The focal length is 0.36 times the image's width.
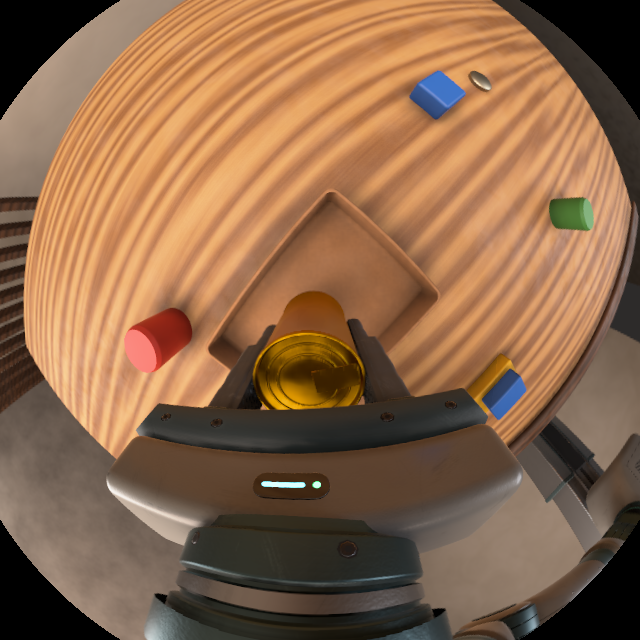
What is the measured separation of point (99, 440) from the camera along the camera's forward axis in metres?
0.394

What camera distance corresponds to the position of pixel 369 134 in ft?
0.668

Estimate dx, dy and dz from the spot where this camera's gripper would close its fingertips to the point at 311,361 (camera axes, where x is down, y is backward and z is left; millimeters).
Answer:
(9, 90, -1)

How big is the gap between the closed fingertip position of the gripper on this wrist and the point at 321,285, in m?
0.072

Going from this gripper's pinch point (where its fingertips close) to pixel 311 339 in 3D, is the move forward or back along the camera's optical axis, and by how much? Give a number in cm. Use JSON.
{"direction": "back", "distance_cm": 9.4}

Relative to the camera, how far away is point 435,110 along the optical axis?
17.1 centimetres

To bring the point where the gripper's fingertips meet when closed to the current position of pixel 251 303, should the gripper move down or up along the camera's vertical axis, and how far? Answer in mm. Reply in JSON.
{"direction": "up", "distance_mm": 33}

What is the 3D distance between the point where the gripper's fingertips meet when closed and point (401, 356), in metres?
0.146

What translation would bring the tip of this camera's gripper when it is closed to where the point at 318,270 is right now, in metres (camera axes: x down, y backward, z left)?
(-0.069, -0.044, -0.004)

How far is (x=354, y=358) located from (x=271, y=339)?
0.151ft

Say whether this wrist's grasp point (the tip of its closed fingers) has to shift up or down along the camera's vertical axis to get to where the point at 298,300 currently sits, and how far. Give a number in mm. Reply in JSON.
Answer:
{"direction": "up", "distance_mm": 29}

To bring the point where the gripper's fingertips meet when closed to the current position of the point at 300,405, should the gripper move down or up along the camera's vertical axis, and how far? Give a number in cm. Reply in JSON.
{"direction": "down", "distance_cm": 3.7}

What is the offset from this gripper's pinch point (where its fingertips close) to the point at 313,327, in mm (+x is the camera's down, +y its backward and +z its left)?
(-9, 90, -2)

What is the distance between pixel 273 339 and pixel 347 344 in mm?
39

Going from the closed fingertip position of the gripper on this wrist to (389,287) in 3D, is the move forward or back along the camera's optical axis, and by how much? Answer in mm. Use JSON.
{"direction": "forward", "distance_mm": 50}

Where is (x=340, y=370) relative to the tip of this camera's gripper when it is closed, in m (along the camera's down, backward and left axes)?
(0.014, 0.091, -0.017)

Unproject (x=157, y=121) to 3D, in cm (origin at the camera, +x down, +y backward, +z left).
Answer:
(-29.4, -18.0, 24.1)

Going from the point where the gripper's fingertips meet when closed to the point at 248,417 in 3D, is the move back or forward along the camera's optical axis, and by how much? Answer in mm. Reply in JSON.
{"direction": "back", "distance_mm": 136}

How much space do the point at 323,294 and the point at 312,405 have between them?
109 mm

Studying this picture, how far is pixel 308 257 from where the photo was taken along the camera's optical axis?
24.8 centimetres
